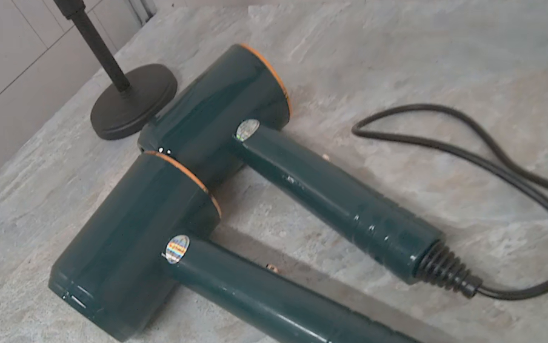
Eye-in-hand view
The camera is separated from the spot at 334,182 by 27 cm.
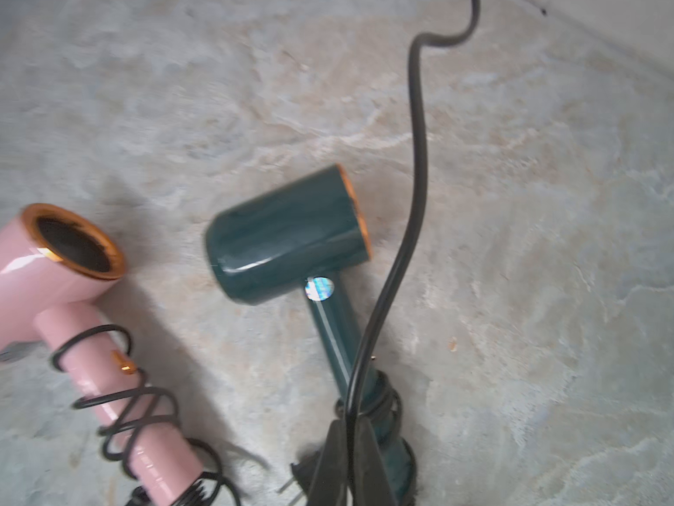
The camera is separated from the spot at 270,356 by 26 cm.
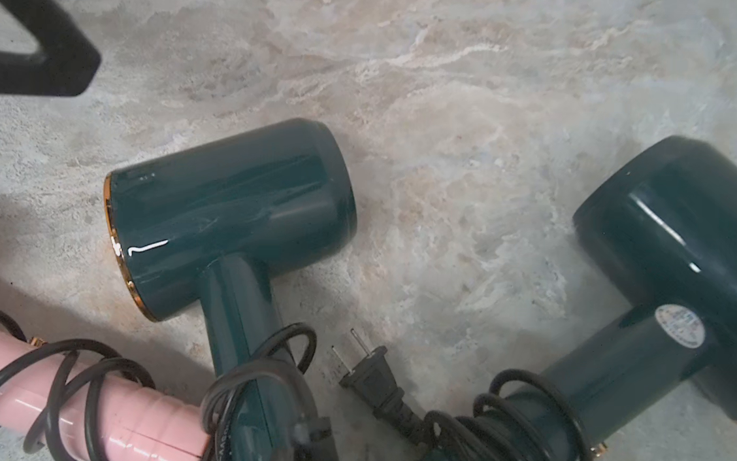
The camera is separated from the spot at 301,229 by 21 cm.
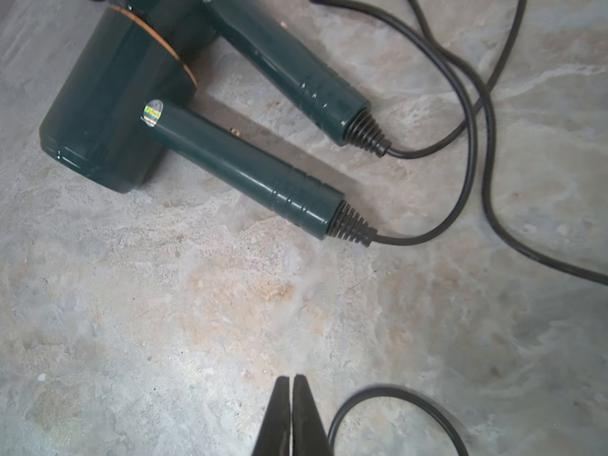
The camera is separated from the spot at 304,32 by 24 cm.
